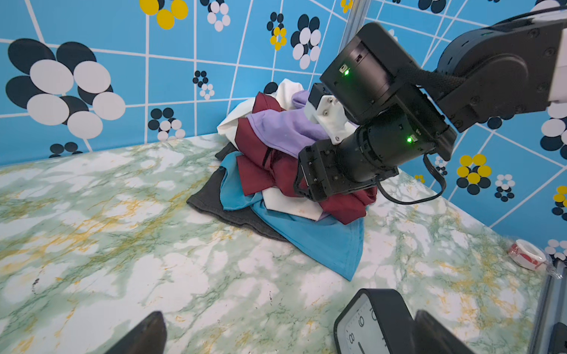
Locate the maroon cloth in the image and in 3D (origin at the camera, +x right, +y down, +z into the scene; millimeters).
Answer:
(262, 166), at (-38, -20, 473)

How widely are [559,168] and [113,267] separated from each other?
2.760 feet

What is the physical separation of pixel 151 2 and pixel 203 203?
1.203 ft

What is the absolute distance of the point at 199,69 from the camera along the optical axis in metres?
0.594

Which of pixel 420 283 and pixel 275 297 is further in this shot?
pixel 420 283

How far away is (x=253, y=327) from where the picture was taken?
314 millimetres

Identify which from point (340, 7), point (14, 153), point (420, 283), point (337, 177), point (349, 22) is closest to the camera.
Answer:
point (337, 177)

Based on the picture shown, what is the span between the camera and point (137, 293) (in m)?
0.317

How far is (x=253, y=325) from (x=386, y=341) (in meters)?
0.162

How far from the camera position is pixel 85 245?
0.353 meters

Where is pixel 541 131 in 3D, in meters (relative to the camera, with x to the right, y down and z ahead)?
(0.550, -0.090, 0.530)

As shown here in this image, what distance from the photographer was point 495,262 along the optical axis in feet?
1.655

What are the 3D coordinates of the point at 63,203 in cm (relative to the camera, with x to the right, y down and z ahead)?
(-34.6, 3.9, 39.7)

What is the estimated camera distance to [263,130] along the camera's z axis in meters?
0.471

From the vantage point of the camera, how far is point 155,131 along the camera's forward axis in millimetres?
601

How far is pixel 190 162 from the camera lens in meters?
0.547

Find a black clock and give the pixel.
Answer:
(371, 351)

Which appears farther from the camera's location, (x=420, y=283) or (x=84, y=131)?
(x=84, y=131)

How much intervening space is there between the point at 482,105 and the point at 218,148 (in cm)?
52.4
